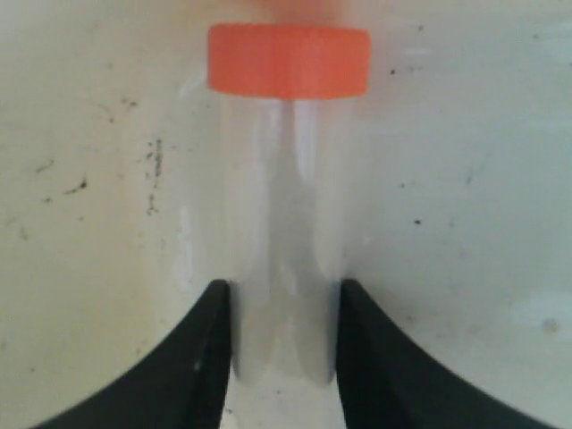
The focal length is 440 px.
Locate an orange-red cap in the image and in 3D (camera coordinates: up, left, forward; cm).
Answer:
(288, 60), at (2.4, -0.1, 7.9)

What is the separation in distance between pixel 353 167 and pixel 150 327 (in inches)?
3.09

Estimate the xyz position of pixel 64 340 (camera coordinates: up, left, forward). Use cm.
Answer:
(-3.6, 5.5, 11.1)

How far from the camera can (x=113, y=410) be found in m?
0.061

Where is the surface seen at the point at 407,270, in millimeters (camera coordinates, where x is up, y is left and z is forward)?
(-18, -29, 104)

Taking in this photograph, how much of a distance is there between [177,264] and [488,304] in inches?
3.19

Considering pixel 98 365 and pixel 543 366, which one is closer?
pixel 543 366

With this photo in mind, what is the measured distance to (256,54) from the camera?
7.9 cm

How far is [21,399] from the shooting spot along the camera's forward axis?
0.333 feet

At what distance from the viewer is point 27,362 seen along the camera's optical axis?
0.102 metres

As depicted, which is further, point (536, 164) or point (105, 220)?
point (105, 220)

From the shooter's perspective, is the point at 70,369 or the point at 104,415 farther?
the point at 70,369

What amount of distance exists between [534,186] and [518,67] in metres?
0.024

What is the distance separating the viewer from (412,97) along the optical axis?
0.307 ft

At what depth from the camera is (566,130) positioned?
85 millimetres

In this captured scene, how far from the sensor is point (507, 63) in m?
0.085

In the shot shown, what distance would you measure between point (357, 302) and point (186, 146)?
2.29 inches

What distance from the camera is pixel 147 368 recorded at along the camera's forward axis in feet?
0.236

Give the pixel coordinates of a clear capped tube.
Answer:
(286, 232)
